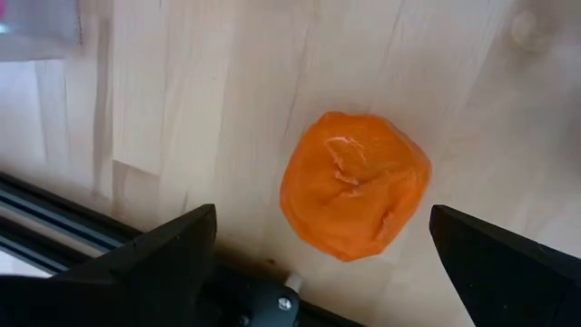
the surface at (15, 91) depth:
208 mm.
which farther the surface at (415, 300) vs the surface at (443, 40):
The surface at (415, 300).
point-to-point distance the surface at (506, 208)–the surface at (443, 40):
90 mm.
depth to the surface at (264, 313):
185 mm.
